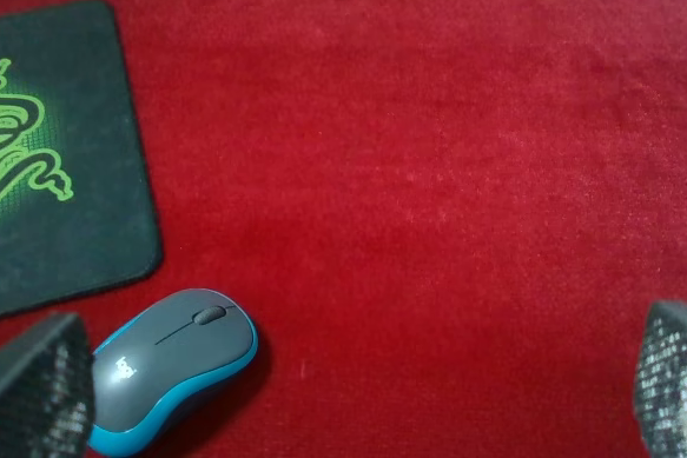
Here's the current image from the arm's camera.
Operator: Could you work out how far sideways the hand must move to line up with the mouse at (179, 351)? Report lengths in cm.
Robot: left 7.6
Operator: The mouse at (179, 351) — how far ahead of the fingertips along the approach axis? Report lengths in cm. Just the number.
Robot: 19.4
